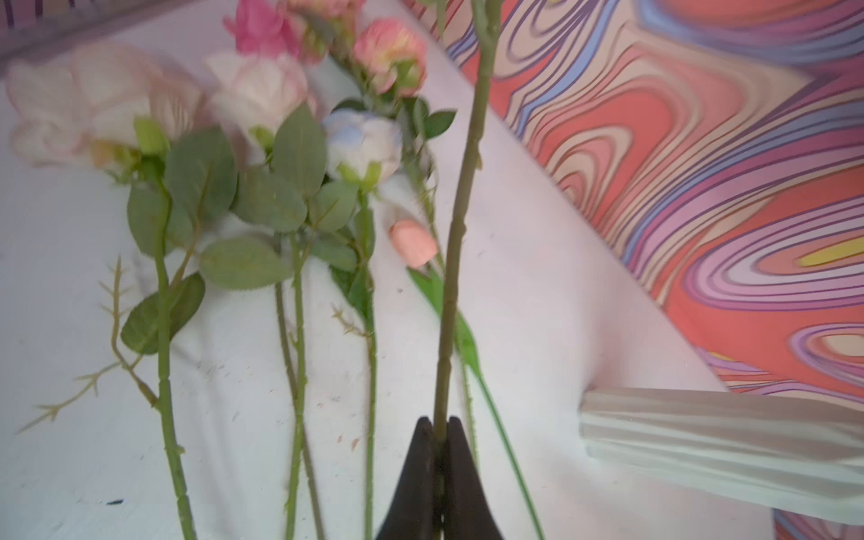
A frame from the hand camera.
- Could you tell me the width of the pink bud located at 415,244, in cm? Roughly is fine.
= 4
- Find the depth of the white vase located at 766,451. I need it in cm. Roughly is fine.
= 23
